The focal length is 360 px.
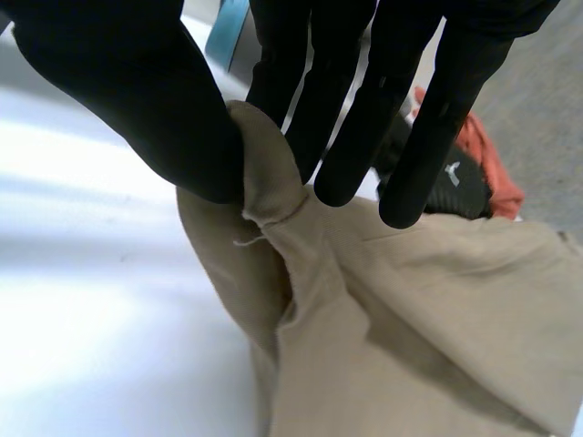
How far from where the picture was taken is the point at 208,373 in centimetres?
27.7

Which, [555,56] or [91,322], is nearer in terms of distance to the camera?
[91,322]

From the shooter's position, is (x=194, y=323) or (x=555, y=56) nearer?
(x=194, y=323)

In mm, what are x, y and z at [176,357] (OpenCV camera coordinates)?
(-86, 110, 276)

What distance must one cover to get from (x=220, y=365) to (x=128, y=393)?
0.223ft

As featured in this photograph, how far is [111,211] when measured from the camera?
1.087ft

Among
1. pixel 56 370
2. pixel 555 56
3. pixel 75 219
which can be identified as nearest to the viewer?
pixel 56 370

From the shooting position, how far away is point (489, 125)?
86.2cm

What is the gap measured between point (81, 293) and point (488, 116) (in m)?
0.928

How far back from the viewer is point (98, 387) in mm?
248

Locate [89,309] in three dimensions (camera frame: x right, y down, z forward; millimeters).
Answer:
(-154, 73, 276)

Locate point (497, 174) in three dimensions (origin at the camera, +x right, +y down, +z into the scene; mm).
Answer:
(344, -68, 585)

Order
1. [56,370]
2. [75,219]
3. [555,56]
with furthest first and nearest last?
[555,56] > [75,219] > [56,370]

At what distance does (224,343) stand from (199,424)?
0.060 m

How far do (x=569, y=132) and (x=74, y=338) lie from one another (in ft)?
2.901

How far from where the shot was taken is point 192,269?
0.322m

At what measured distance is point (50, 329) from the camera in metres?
0.259

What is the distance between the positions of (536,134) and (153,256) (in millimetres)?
818

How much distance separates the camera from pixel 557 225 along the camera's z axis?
0.700 m

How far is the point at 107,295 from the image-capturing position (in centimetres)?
28.6

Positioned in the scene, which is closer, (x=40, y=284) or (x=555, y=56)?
(x=40, y=284)

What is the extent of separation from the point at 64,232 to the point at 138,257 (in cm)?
6.5

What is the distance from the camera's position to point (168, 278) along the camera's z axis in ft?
1.019
